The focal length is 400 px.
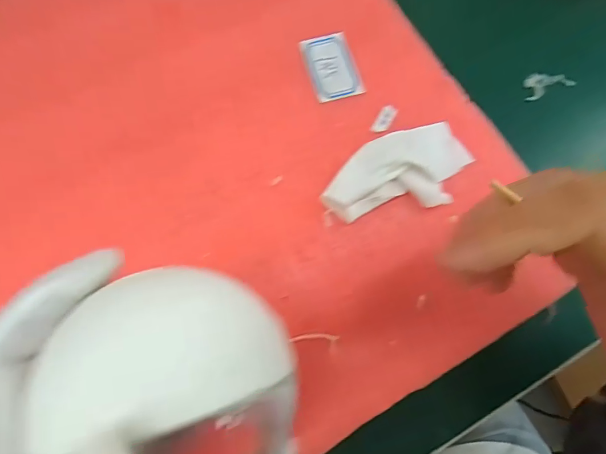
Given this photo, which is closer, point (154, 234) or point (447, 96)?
point (154, 234)

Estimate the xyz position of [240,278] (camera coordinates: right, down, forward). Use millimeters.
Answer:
(-33, 27, 213)

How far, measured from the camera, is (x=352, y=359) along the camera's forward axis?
0.20 metres

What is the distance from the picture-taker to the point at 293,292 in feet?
0.70

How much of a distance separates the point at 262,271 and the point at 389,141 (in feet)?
0.33

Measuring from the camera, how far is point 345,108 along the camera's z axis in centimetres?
24.2

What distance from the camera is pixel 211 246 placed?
0.22 meters

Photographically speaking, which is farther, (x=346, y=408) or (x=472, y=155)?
(x=472, y=155)

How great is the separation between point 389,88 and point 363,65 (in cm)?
2.2

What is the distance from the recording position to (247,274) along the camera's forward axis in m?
0.21

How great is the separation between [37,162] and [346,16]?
0.21m

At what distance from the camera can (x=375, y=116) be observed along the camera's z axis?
242 mm

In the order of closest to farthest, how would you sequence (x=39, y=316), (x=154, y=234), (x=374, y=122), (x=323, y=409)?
(x=39, y=316) → (x=323, y=409) → (x=154, y=234) → (x=374, y=122)

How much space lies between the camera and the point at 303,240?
0.22 meters

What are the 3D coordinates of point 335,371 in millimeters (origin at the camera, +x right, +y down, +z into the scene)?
(16, 71, 199)

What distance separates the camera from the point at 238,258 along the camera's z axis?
0.713 feet

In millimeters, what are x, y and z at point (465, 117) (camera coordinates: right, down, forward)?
(97, -65, 240)

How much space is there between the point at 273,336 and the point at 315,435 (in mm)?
86

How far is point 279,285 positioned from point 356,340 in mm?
49

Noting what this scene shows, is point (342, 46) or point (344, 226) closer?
point (344, 226)

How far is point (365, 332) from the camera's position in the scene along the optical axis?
0.673 ft

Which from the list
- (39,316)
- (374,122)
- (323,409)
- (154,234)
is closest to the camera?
(39,316)

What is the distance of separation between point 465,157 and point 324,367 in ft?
0.47
